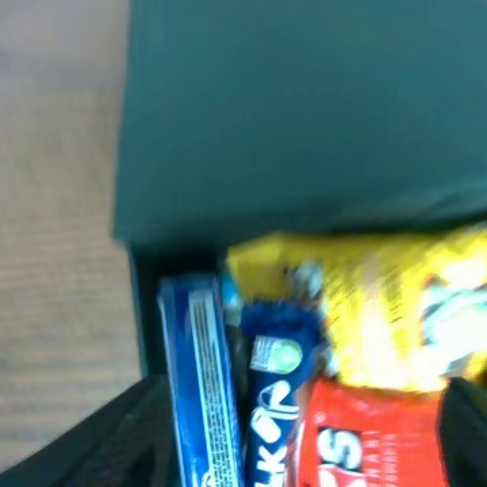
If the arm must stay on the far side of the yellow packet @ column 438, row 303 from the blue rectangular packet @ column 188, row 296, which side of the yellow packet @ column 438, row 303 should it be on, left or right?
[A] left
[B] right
B

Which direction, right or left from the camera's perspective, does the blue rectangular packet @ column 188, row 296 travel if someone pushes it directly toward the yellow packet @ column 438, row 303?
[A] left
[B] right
B

